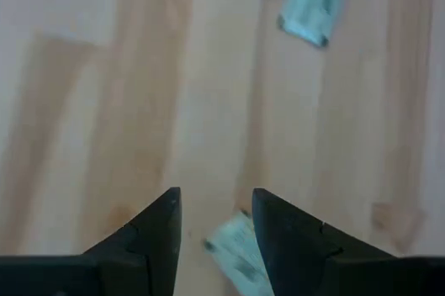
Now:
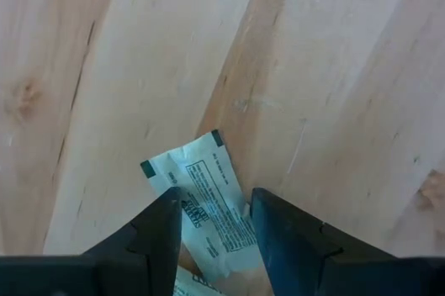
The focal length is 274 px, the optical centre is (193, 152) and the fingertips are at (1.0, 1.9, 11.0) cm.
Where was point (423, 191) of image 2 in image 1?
[374, 216]
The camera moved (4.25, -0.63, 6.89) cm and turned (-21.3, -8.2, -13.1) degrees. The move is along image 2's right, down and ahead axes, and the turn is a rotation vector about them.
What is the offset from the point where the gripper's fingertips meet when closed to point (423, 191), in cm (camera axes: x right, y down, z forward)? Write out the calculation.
In image 1: (374, 216)
Lens distortion: too large to triangulate
Estimated depth ≈ 9.7 cm
Right of the camera ≈ 8.3 cm
Down from the camera ≈ 1.4 cm
Offset = (right, down, depth) - fingertips = (8.3, 1.4, 9.7) - (1.0, 1.9, 11.0) = (7.3, -0.5, -1.3) cm
Between the fingers? no
